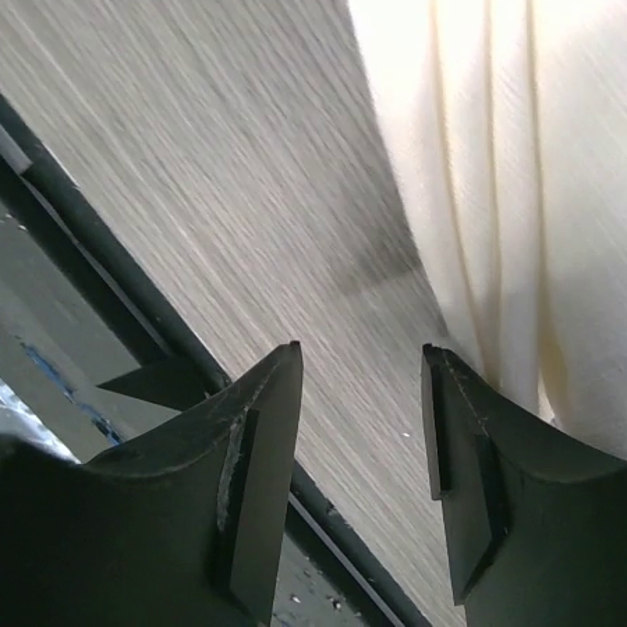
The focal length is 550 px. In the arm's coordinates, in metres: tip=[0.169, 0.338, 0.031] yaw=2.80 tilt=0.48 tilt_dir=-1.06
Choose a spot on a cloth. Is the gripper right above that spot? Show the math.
Cloth: at (598, 121)
Spot straight below the gripper: (384, 325)
Gap right in the image ≈ 0.046 m
Gap up in the image ≈ 0.064 m
Image right, in the arm's axes = (cos(yaw), sin(yaw)) = (cos(2.80), sin(2.80)) = (-0.942, 0.335)
Image up, in the arm's axes = (-sin(yaw), cos(yaw)) = (-0.335, -0.942)
Move = gap right × image right + gap up × image up = 0.046 × (-0.942, 0.335) + 0.064 × (-0.335, -0.942) = (-0.065, -0.045) m
Goal = tip + move = (0.169, 0.338) + (-0.065, -0.045) = (0.104, 0.293) m
Length of the move = √((-0.065)² + (-0.045)²) = 0.079 m
Lined up (within 0.02 m)? 0.079 ≥ 0.02, so no
